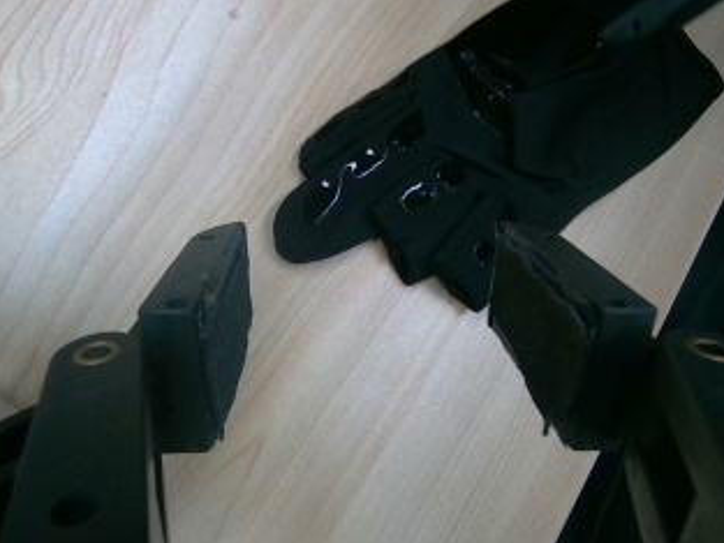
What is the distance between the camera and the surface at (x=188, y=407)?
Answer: Depth: 3 in.
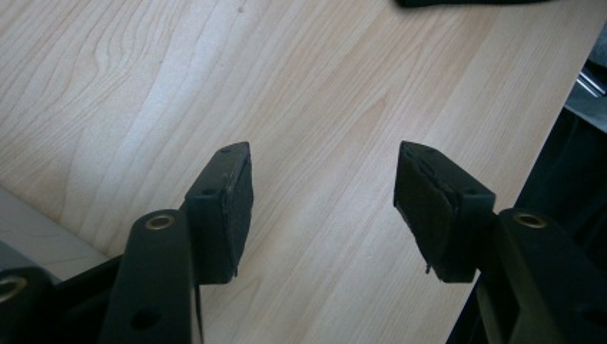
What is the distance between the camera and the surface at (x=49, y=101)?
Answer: Depth: 7 in.
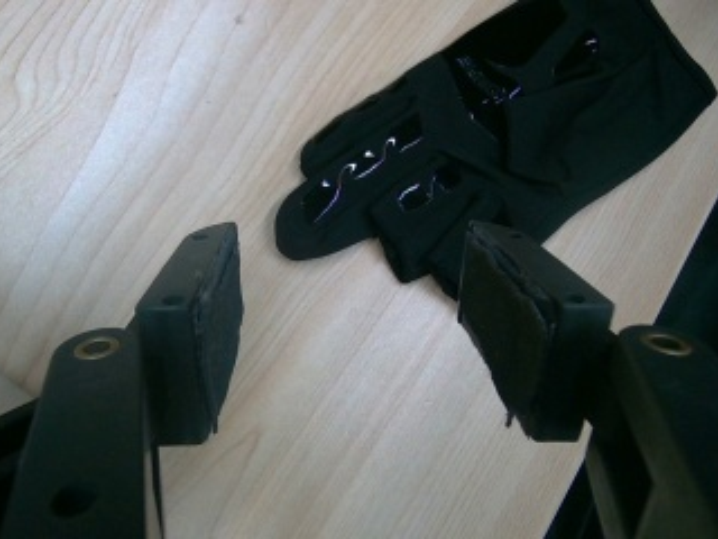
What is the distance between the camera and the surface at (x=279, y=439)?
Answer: Depth: 7 in.
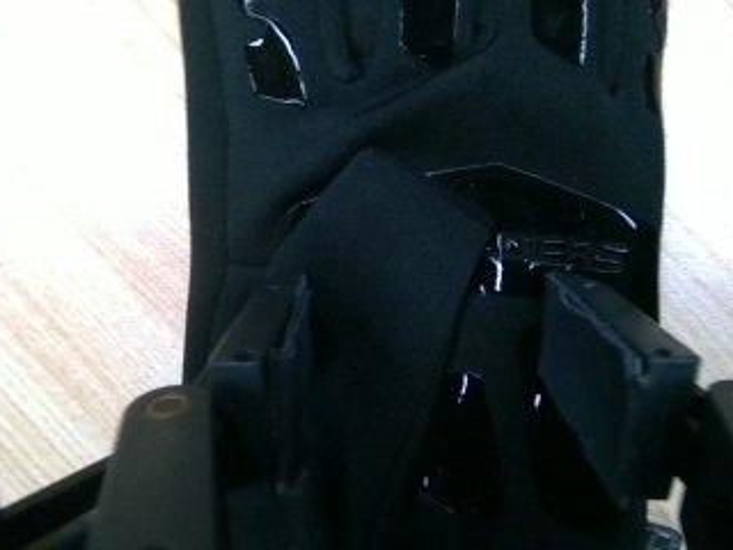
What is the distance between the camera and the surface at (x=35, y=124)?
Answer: Depth: 4 in.
